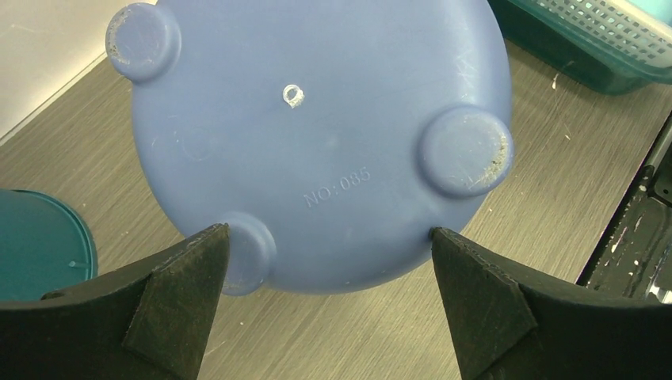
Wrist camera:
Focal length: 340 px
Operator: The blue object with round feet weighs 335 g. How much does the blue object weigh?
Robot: 335 g
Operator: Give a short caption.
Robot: Blue footed object near gripper fingers
Operator: Distance, please: fingertips to the point at (317,134). No need to be exact.
Robot: 4 centimeters
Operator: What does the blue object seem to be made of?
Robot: Plastic
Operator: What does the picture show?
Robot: A rounded blue object with stubby round feet and raised lettering is seen between two dark gripper fingers, above a wood-look floor with green items near the edges.
